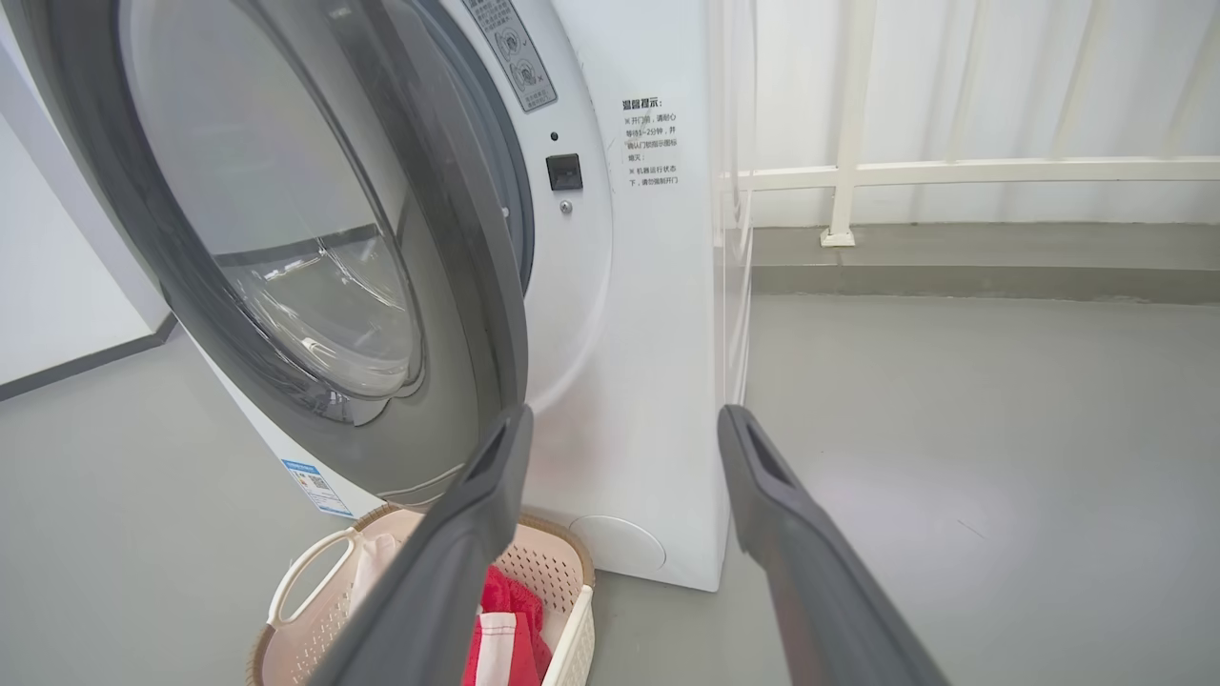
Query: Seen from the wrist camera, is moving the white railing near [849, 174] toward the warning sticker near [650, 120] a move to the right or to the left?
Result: Left
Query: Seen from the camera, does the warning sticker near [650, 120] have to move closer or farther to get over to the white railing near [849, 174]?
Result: Farther
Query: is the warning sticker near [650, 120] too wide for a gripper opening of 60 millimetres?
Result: No
